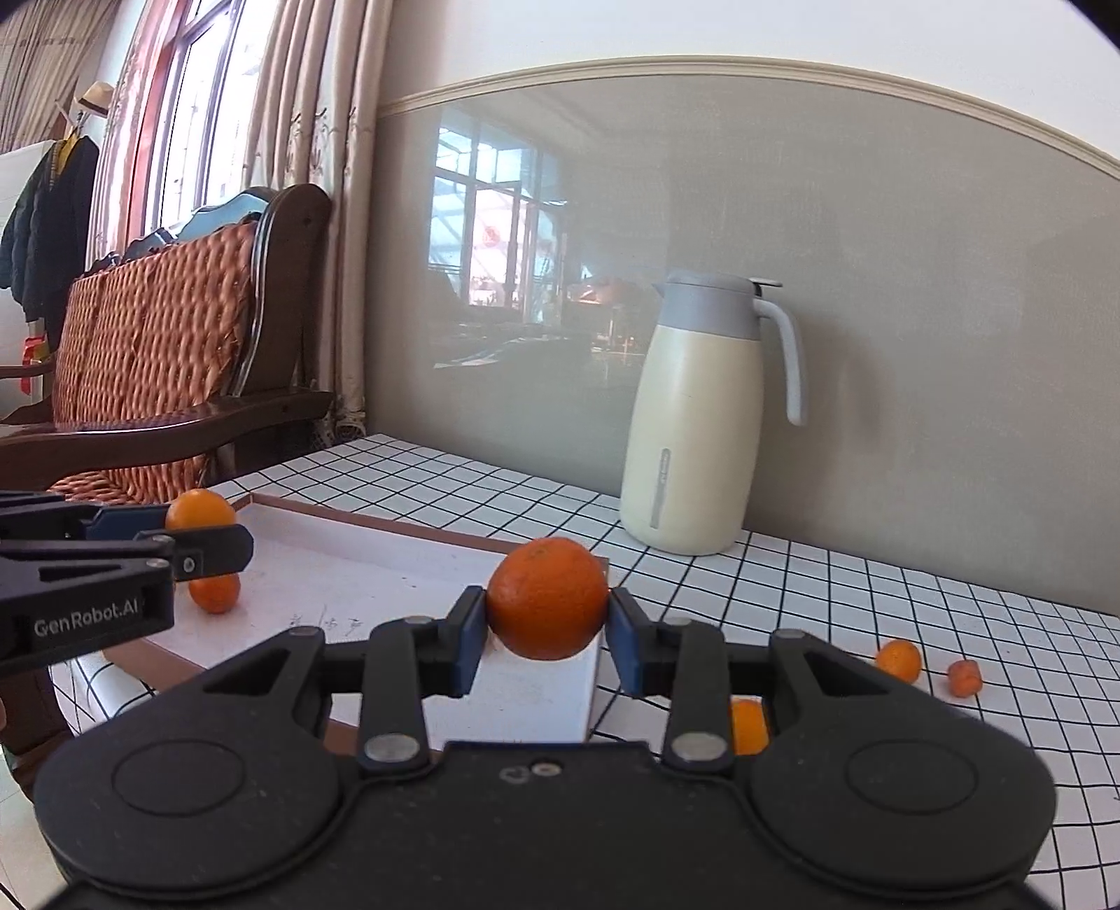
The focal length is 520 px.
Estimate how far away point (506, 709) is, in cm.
29.4
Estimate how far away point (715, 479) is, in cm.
47.7
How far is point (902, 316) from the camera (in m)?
0.461
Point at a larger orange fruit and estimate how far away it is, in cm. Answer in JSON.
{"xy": [546, 595], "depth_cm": 13.2}
